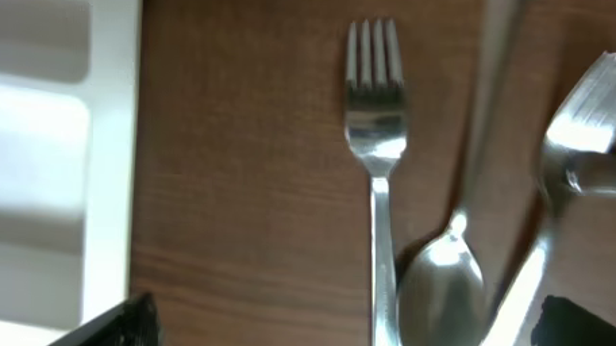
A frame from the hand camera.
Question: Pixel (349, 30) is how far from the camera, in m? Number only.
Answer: 0.198

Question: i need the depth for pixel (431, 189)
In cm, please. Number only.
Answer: 20.5

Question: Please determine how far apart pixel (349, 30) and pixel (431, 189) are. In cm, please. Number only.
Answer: 8.4

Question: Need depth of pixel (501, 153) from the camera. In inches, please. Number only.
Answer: 7.7

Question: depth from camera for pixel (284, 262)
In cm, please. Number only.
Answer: 22.5

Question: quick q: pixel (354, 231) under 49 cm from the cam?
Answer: Yep

